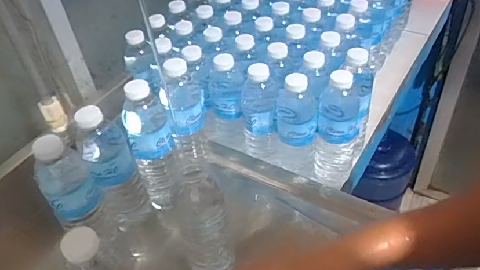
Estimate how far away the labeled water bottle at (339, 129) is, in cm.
65.1
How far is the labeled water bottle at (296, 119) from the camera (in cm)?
64.1
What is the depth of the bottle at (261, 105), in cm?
65.5
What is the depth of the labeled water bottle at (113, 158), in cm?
57.4
